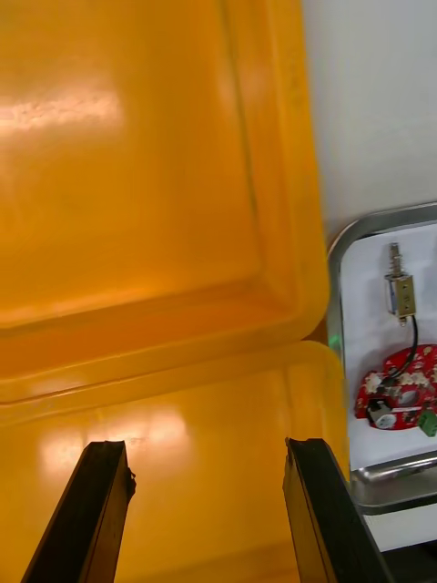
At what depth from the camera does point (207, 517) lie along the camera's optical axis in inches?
12.49

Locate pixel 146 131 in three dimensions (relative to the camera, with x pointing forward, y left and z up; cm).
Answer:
(21.9, 3.9, 9.3)

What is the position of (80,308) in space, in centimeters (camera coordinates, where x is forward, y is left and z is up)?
(24.9, 9.0, -1.8)

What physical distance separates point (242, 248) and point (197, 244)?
32mm

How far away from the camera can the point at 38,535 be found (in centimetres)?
30.4

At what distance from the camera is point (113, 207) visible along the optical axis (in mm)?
231

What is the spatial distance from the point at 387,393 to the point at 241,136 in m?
0.227

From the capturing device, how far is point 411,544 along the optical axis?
0.357 m

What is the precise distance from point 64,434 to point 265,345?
184mm

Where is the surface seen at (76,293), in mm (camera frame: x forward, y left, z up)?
(246, 91, -8)

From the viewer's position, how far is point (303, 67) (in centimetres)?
15.6

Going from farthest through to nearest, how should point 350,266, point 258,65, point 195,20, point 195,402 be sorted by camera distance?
point 195,402
point 350,266
point 195,20
point 258,65

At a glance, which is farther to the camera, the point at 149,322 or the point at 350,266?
the point at 350,266

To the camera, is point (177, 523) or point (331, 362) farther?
point (177, 523)

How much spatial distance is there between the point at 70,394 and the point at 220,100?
19.3cm

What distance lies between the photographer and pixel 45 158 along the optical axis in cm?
21.8

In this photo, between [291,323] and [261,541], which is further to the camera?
[261,541]

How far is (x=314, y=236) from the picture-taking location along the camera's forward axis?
0.180 meters

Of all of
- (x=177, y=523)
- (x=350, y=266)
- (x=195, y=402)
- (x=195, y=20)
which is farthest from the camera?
(x=177, y=523)

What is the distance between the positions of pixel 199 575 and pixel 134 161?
1.234ft

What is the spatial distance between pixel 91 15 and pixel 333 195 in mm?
182

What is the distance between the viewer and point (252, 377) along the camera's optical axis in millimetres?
278

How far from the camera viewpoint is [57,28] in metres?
0.199
